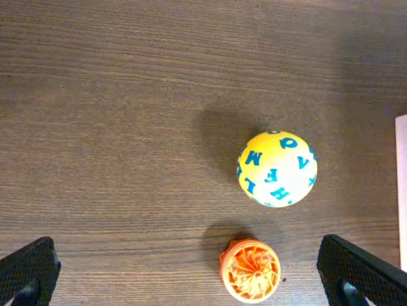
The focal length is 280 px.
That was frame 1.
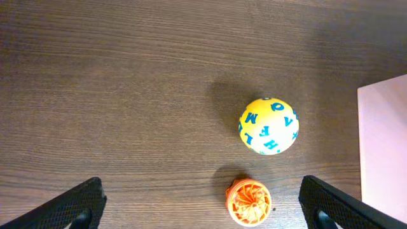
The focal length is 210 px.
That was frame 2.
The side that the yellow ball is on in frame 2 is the right.
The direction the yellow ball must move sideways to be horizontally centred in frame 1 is left.
